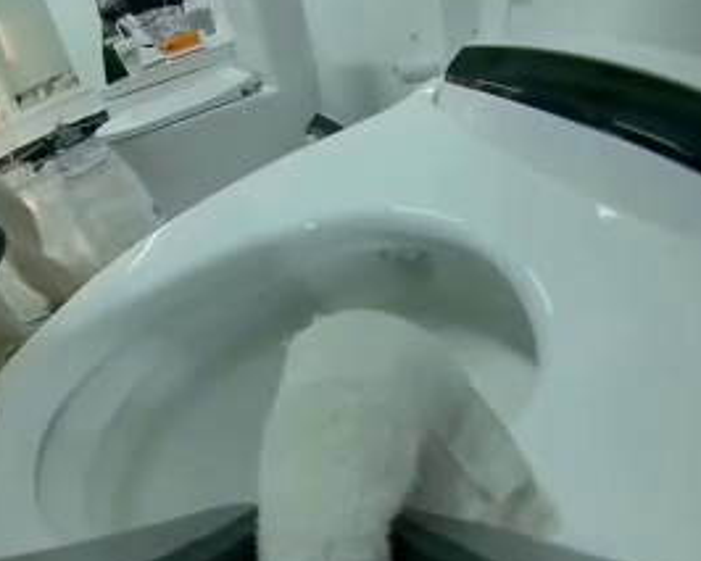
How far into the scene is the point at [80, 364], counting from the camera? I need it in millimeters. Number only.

239

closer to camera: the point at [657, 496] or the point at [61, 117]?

point at [657, 496]

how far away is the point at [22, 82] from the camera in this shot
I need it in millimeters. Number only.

3053

